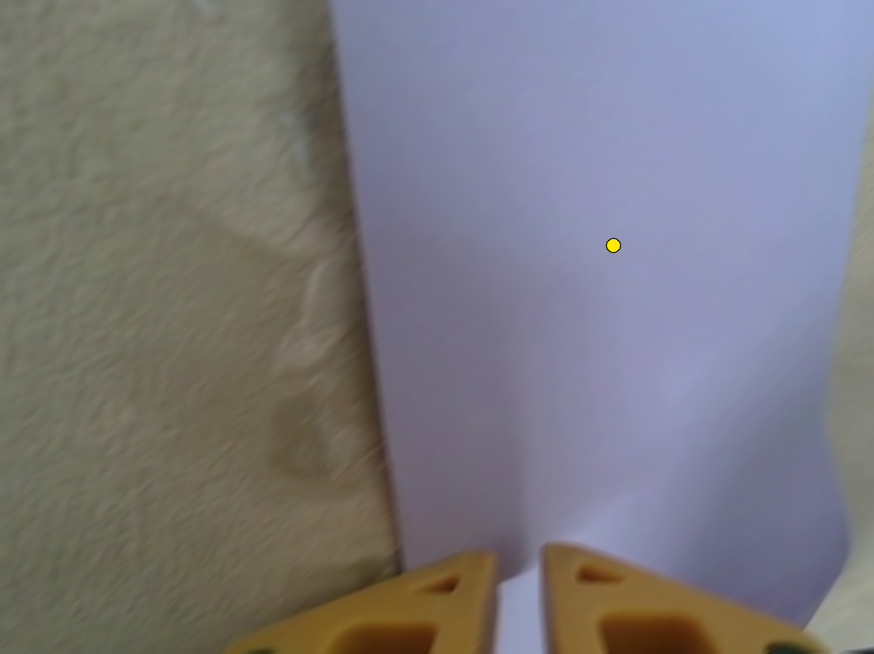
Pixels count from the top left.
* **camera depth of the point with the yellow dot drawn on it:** 9 centimeters
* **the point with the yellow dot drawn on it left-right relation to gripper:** right
